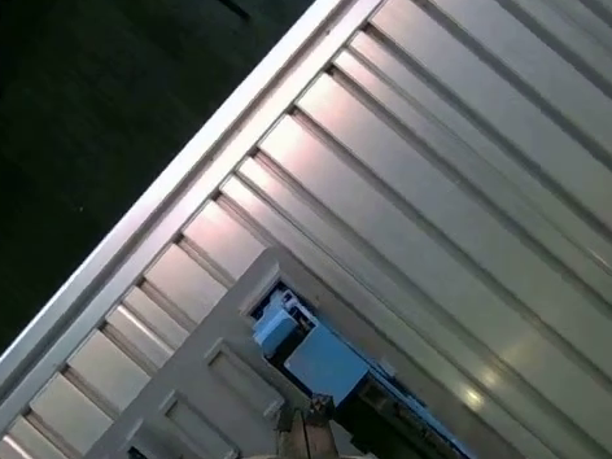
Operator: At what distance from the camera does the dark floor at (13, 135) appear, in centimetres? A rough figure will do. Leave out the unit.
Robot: 114
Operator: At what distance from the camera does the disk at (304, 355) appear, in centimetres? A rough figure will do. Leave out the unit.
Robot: 20
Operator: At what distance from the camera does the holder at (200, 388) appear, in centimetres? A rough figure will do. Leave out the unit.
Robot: 34
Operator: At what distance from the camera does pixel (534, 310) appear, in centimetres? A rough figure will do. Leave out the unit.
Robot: 36
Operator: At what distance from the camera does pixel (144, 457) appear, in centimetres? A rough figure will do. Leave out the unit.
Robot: 32
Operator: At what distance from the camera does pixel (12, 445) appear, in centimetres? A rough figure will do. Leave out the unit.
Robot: 34
